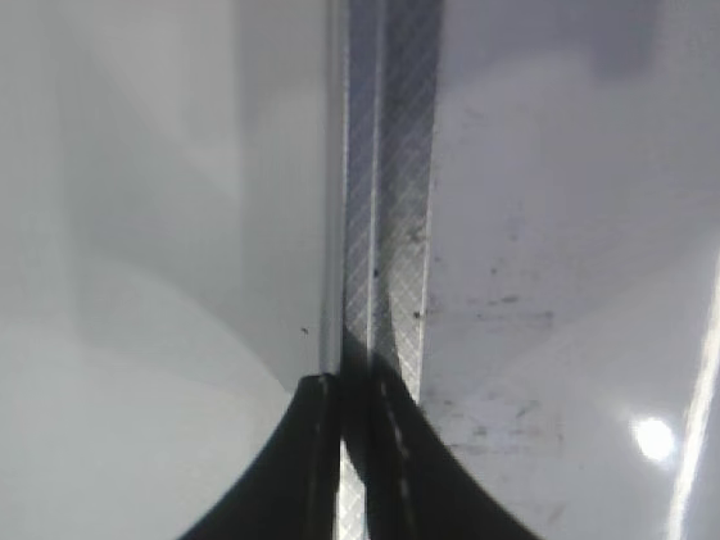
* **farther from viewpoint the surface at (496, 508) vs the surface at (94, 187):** the surface at (94, 187)
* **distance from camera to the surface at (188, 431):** 4.8 in
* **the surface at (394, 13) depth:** 4.0 in
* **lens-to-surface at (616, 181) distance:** 4.7 in
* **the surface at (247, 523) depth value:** 2.8 in
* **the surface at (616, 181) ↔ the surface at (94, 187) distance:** 3.6 in
